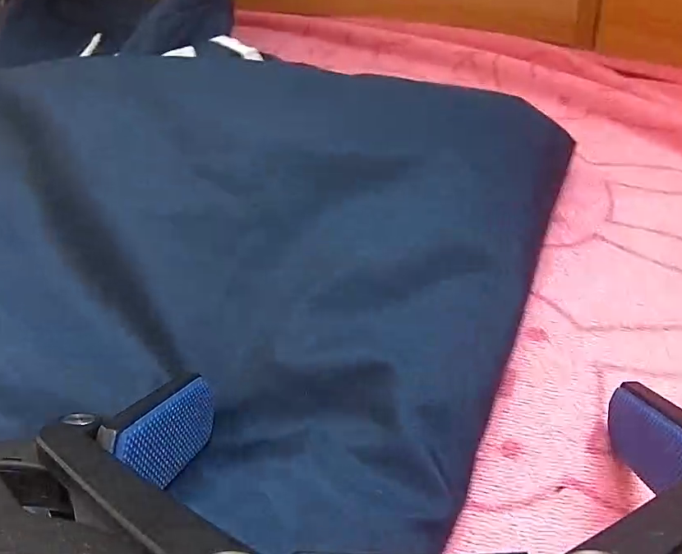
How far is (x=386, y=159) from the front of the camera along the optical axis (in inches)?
7.99

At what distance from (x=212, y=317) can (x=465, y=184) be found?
91mm

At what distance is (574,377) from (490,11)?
0.255 metres

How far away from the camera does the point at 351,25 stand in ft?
1.155

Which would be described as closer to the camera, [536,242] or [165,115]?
[536,242]

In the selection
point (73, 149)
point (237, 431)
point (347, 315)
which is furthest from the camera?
point (73, 149)

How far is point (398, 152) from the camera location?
206mm

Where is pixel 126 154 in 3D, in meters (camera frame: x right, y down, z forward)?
(-0.079, -0.043, 0.212)

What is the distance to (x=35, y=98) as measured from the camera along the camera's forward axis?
0.242m

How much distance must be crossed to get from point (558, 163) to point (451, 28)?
0.516ft

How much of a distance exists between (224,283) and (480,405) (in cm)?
7.9

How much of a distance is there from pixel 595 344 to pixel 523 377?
0.027m

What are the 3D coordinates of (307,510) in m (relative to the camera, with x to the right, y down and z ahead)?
(-0.008, 0.047, 0.118)

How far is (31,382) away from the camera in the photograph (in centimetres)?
15.6

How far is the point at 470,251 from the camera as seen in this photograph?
0.581 ft

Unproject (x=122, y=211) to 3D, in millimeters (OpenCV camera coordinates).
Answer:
(-73, -21, 194)

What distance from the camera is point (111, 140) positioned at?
0.218m

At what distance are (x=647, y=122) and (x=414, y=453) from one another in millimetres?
209

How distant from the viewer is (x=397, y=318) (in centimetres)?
16.3

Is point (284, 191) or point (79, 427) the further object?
point (284, 191)

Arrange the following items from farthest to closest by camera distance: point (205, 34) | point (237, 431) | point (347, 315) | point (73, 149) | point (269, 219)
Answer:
1. point (205, 34)
2. point (73, 149)
3. point (269, 219)
4. point (347, 315)
5. point (237, 431)

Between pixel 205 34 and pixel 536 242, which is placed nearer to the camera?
pixel 536 242

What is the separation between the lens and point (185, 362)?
161mm
